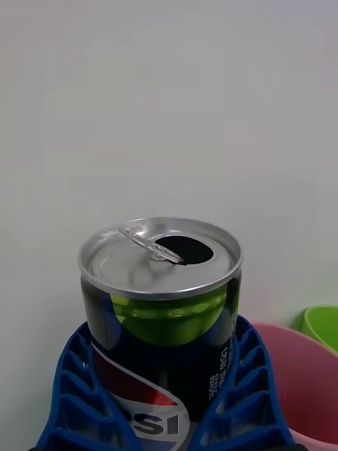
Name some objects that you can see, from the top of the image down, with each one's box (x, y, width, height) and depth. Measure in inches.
green plastic cup: [301, 305, 37, 47]; 17.8 in
pink plastic cup: [254, 323, 84, 128]; 14.5 in

